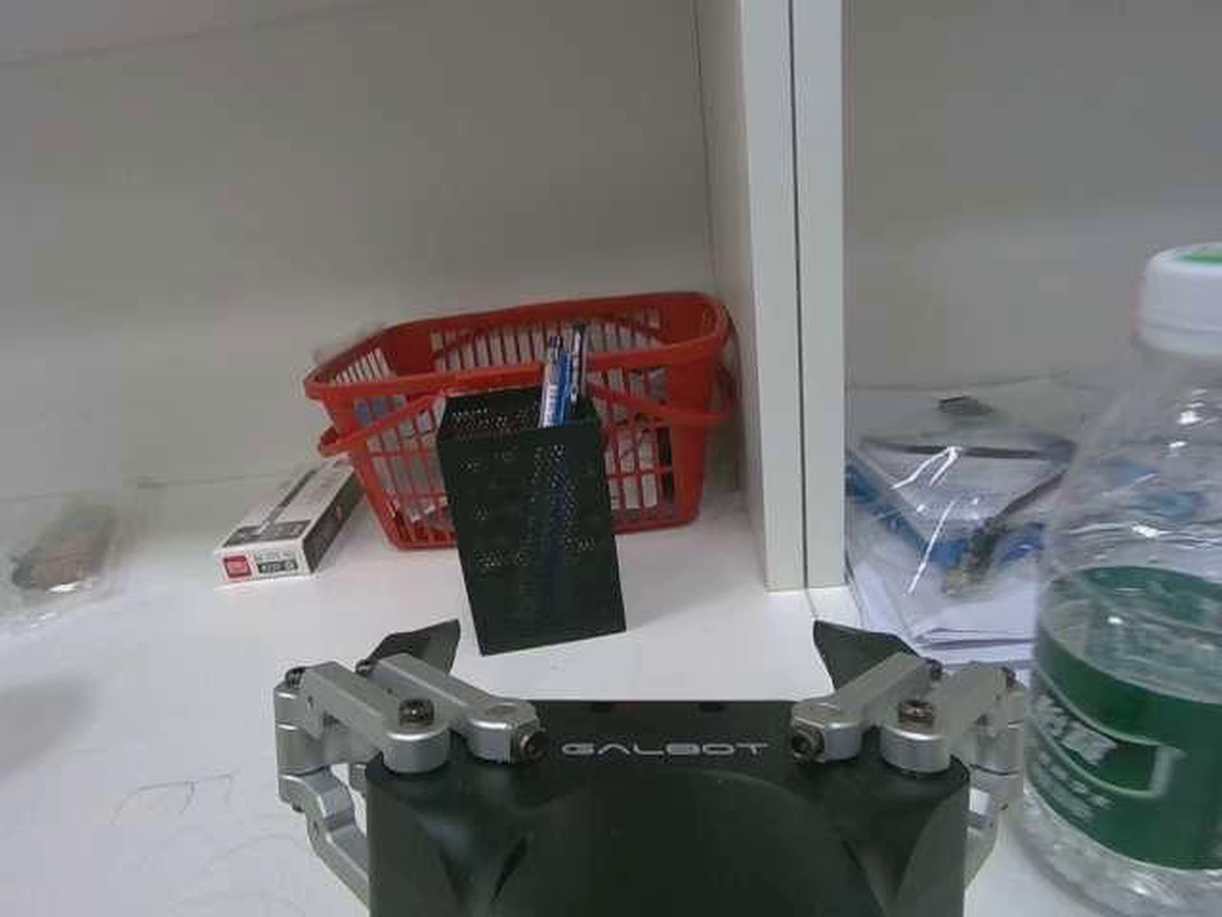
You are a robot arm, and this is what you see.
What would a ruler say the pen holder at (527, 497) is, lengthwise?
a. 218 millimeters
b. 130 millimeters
b.
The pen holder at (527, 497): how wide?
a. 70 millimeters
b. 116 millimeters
a.
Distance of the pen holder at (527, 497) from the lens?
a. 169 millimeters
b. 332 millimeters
b.
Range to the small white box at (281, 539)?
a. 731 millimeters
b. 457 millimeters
b.
